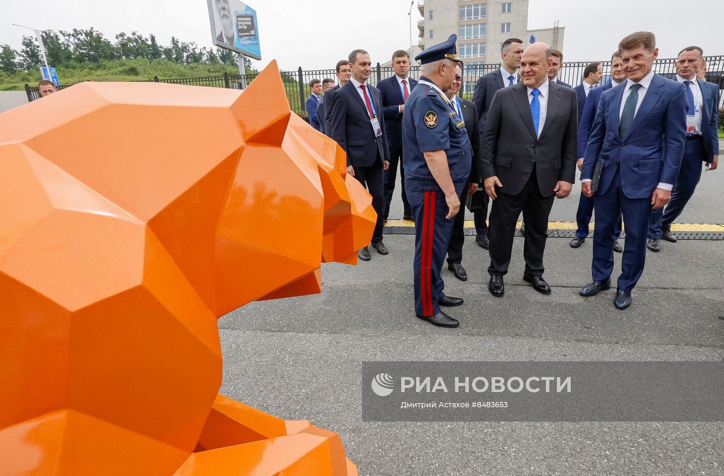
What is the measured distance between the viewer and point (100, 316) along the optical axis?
0.68 meters

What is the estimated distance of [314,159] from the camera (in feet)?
3.74

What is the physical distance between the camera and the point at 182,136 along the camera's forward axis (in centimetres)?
85

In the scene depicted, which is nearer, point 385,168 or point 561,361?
point 561,361

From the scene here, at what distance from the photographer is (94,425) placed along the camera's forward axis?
70 cm

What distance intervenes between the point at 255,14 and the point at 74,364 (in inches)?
922

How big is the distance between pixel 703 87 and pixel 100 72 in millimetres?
45885

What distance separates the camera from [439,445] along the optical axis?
1.89 m

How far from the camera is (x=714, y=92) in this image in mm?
4121

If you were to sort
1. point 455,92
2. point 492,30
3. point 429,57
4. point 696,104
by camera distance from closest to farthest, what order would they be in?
point 429,57
point 455,92
point 696,104
point 492,30

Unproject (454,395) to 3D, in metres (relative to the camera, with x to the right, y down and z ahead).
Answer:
(0.51, 0.88, 2.22)

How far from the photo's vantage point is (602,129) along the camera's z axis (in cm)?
317

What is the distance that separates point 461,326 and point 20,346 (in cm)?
265

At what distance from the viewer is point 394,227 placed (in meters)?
5.24

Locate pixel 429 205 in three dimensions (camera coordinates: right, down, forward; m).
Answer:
(0.47, -0.22, 2.76)

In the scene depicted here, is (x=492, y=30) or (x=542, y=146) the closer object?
(x=542, y=146)

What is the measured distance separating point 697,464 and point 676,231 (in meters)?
4.02

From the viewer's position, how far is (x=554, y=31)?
139 feet

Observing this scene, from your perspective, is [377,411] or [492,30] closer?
[377,411]

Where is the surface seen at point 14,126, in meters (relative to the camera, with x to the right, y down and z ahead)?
(-0.70, -0.22, 0.80)

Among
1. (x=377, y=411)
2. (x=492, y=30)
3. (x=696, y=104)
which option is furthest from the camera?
(x=492, y=30)

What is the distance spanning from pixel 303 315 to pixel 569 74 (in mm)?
15725

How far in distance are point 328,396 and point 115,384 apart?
5.46 feet
